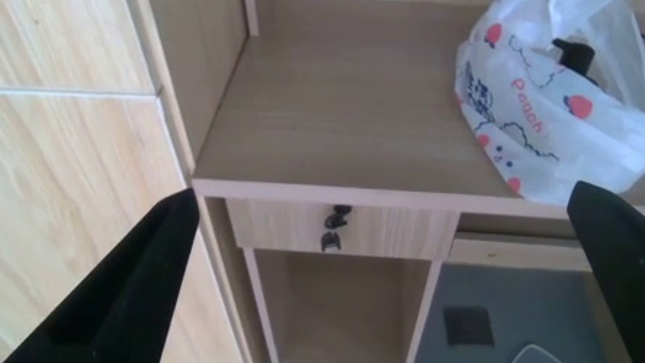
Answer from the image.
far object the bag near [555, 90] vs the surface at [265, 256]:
surface at [265, 256]
